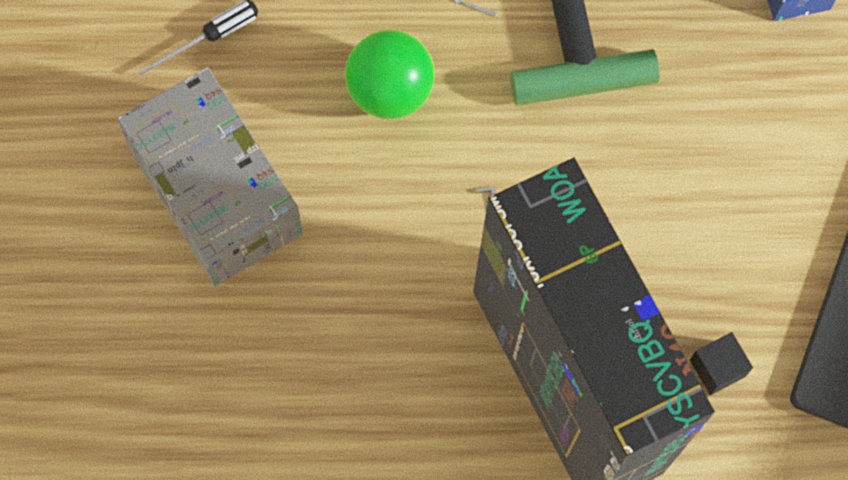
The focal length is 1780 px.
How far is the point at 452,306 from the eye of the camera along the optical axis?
131.1cm

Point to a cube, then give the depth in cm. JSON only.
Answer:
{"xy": [721, 363], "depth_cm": 127.1}

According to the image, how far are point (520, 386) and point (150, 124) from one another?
0.327 meters

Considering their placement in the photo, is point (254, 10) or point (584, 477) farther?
point (254, 10)

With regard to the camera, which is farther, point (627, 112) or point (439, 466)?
point (627, 112)

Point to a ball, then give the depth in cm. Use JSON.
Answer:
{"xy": [389, 74], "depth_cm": 129.6}

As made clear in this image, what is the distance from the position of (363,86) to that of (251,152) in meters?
0.098

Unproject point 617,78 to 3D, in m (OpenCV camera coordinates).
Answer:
(0.146, -0.122, 1.342)

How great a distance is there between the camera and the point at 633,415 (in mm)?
1066

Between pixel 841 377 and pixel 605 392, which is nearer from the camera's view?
pixel 605 392

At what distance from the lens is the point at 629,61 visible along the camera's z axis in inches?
52.88

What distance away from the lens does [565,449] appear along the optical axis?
124.1 centimetres

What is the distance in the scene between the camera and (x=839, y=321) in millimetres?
1300

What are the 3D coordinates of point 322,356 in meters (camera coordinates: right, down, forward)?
(-0.074, 0.085, 1.298)

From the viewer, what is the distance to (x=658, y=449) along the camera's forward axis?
43.65 inches

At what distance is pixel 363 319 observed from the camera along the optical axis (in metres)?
1.307

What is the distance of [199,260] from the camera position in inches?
51.43

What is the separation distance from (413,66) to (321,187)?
117 millimetres

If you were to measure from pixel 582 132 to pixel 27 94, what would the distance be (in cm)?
42.3
